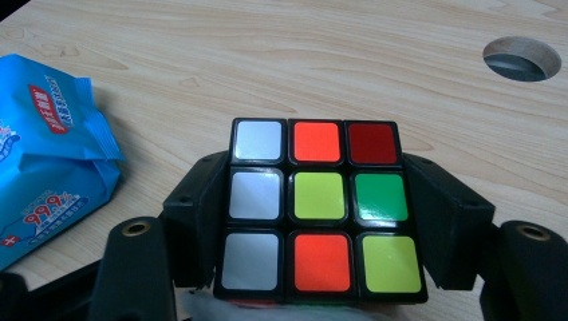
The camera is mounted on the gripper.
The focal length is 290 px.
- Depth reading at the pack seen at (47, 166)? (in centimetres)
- 16 centimeters
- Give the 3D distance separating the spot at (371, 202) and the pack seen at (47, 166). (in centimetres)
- 17 centimeters
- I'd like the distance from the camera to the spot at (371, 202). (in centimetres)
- 9 centimeters
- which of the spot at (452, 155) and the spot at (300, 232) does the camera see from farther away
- the spot at (452, 155)
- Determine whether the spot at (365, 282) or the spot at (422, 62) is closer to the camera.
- the spot at (365, 282)
